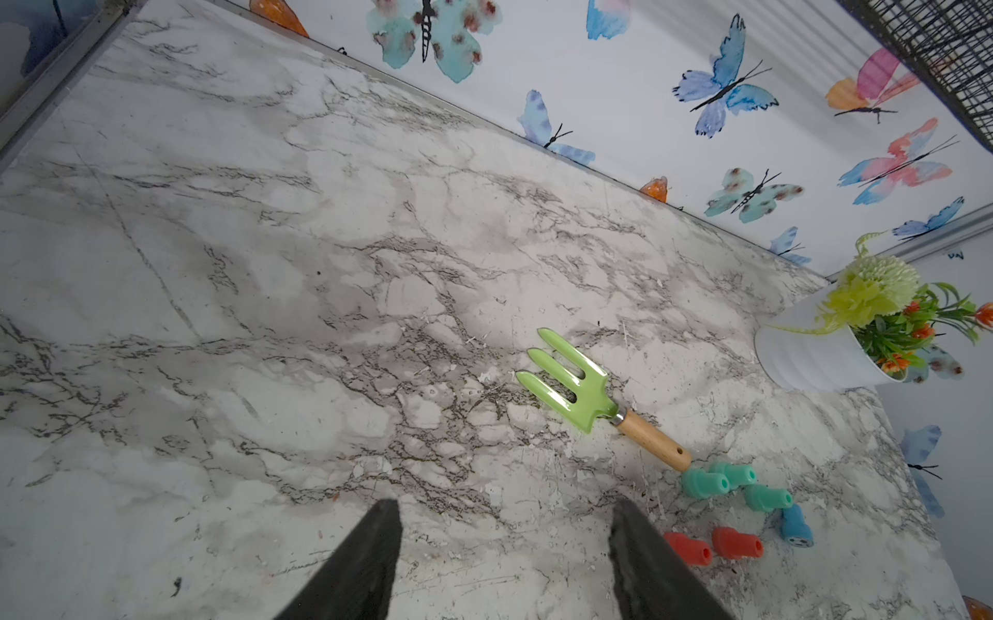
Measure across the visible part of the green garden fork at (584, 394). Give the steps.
Actual size ≈ 19.0 cm
Edges: (528, 350), (681, 471)
Apparent size = √((681 - 528)² + (471 - 350)²) = 195 px
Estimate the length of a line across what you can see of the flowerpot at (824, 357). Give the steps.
Actual size ≈ 11.2 cm
Edges: (784, 388), (854, 336)
Apparent size = √((854 - 784)² + (388 - 336)²) = 87 px
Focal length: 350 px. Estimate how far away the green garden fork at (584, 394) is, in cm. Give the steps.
Distance from the camera = focal length × actual size / apparent size = 350 × 19.0 / 195 = 34.1 cm
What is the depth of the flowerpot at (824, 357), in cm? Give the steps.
Distance from the camera = focal length × actual size / apparent size = 350 × 11.2 / 87 = 45.1 cm
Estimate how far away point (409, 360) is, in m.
0.293
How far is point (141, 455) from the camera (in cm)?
20.6
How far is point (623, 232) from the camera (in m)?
0.479
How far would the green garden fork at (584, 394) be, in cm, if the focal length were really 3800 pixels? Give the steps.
Distance from the camera = focal length × actual size / apparent size = 3800 × 19.0 / 195 = 370.3 cm
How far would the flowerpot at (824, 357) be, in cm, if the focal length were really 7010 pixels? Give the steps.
Distance from the camera = focal length × actual size / apparent size = 7010 × 11.2 / 87 = 902.4 cm
